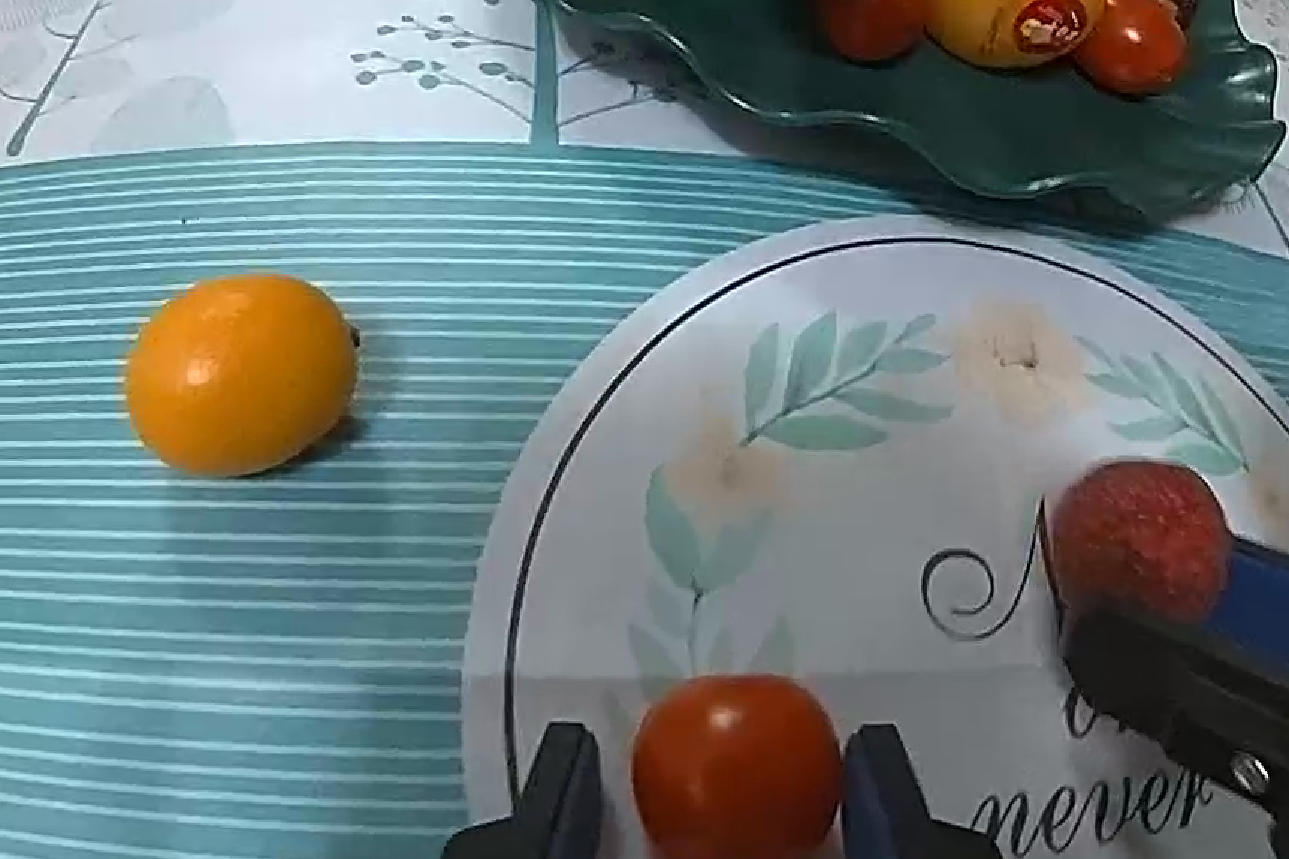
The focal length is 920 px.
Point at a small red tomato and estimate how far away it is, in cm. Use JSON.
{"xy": [737, 783], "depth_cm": 11.0}
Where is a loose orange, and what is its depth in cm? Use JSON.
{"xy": [238, 370], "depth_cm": 11.6}
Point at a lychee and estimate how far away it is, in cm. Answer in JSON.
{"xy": [1144, 543], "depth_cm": 12.9}
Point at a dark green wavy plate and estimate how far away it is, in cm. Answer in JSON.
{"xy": [1025, 144], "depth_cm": 19.9}
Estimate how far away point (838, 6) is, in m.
0.187
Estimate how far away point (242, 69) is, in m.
0.173
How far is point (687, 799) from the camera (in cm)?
11.0
